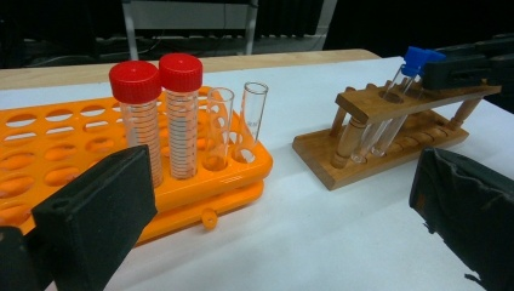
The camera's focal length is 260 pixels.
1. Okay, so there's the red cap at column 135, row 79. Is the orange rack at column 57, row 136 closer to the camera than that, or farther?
farther
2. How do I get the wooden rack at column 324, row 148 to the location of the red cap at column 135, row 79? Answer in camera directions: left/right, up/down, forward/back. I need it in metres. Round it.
0.12 m to the left; 0.03 m up; 0.16 m back
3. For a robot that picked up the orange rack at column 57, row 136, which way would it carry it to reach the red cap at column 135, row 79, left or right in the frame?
right
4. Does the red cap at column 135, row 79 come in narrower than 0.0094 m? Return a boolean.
false
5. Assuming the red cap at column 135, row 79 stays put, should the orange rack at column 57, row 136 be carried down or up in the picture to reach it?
up
